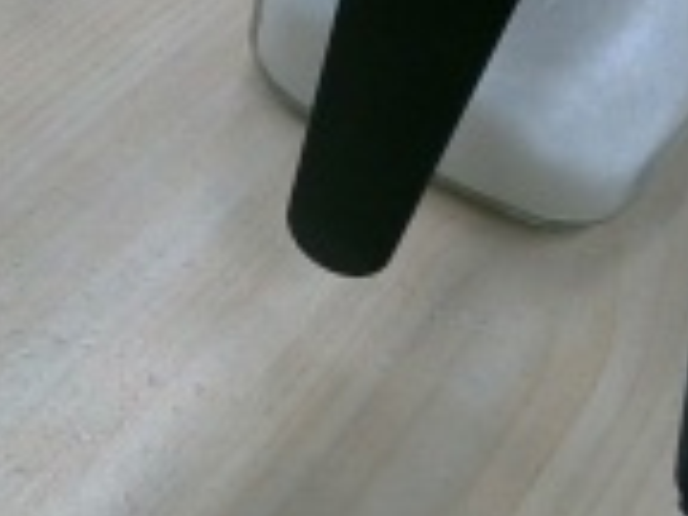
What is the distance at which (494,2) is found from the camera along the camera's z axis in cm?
11.0

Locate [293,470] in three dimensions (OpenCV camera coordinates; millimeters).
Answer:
(-7, 29, 144)

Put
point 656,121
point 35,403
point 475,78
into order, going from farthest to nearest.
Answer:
point 656,121 → point 35,403 → point 475,78

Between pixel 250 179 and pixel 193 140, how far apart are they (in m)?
0.01

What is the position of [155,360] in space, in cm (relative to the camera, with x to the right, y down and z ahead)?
(-2.8, 1.5, 14.9)

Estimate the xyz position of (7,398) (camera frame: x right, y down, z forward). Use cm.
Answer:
(-4.7, 2.0, 14.1)

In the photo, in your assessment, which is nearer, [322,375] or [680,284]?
[322,375]

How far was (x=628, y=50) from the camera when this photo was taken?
0.15 metres

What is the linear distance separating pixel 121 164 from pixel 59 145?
0.01 meters

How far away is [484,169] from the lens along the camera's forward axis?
0.17 metres

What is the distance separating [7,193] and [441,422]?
76 mm

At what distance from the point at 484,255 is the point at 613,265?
0.072 ft

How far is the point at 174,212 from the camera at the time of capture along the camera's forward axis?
0.537 ft

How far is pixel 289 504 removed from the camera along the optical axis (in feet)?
0.46

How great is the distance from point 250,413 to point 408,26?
0.06m

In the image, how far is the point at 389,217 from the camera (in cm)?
13.3

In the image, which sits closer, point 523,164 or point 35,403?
point 35,403

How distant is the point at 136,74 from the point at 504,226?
68mm

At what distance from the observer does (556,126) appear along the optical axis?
0.16 meters

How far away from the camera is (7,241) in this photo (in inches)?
6.09

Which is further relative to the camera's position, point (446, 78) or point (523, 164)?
point (523, 164)

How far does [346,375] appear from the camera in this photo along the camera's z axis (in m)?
0.15

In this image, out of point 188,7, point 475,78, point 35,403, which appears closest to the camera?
point 475,78
